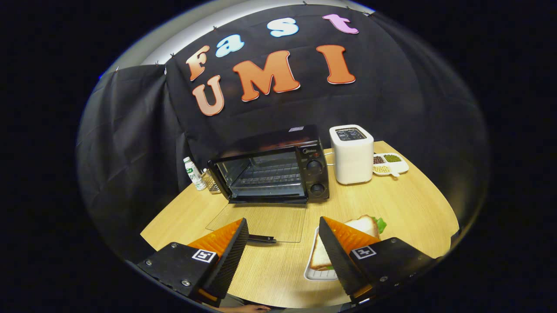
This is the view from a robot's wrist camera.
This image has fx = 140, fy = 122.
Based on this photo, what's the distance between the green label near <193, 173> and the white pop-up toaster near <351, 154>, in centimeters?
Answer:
Roughly 61.3 cm
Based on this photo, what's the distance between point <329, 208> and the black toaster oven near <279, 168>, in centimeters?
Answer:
Roughly 24.9 cm
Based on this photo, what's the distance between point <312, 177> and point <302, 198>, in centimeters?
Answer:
Roughly 7.9 cm
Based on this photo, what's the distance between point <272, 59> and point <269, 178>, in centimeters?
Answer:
Roughly 70.7 cm
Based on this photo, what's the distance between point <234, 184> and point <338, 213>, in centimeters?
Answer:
Roughly 32.9 cm
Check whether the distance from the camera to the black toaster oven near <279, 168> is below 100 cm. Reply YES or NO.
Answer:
YES
